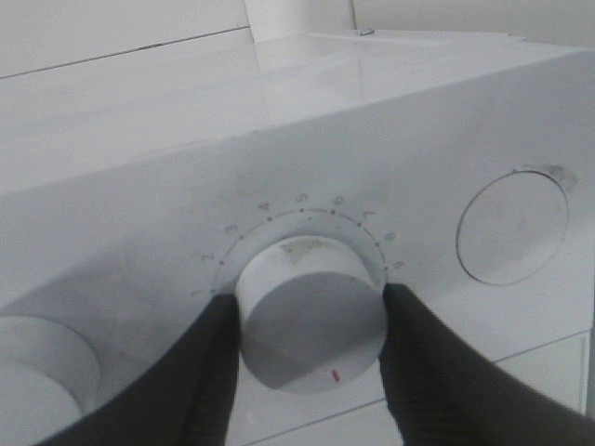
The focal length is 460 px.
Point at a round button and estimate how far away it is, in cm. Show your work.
Pixel: (511, 228)
Endpoints: (464, 271), (558, 185)
Size in the image = sqrt((558 - 464)^2 + (271 - 185)^2) = 127 px
Physical size: about 3.5 cm
Distance = focal length * physical size / size in the image = 460 * 3.5 / 127 = 12.7 cm
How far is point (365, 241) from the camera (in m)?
0.124
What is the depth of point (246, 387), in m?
0.133
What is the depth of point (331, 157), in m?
0.114
